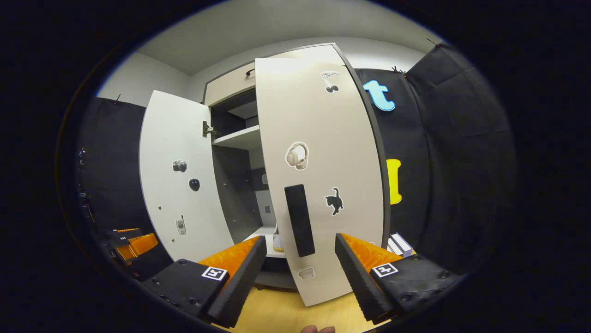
Question: how about the surface at (360, 143), is it farther than 69 cm from the camera
(Y/N)
Answer: N.

Question: How far away from the viewer does the surface at (315, 222) sit?
Answer: About 27 cm from the camera.

Question: Is the surface at (382, 238) more distant from the camera than 14 cm? (Y/N)
Answer: Y.

Question: Does the camera see the surface at (358, 234) from a shorter distance than the surface at (397, 253)? (Y/N)
Answer: Y.

Question: Where along the depth axis is the surface at (273, 127), counting from the camera?
Answer: The depth is 26 cm.

